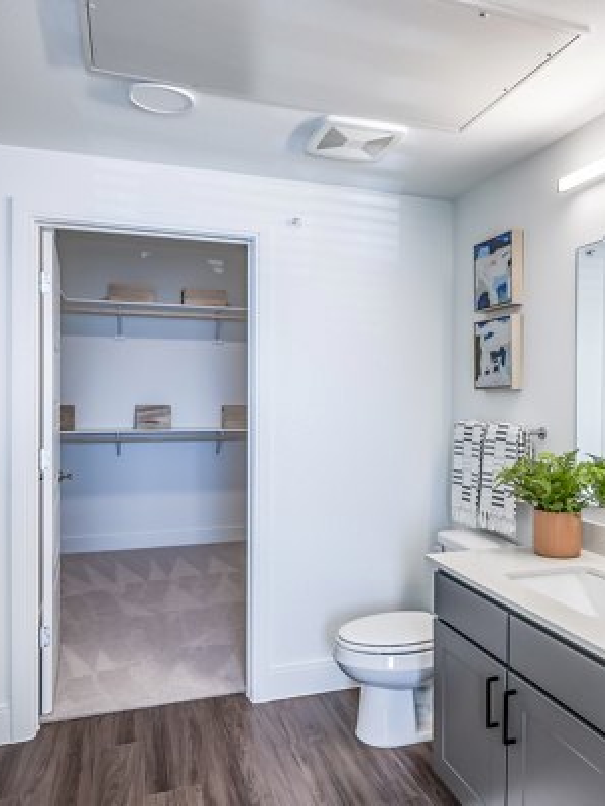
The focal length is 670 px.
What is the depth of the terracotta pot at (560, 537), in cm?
225.2
